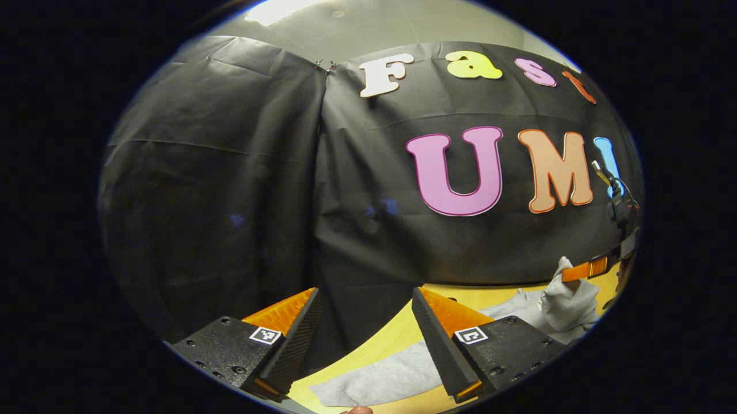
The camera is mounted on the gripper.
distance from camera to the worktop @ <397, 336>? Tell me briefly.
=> 36.7 cm or so.
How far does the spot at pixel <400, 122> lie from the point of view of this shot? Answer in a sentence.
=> It's 61.8 cm away.
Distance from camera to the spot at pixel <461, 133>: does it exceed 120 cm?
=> No.
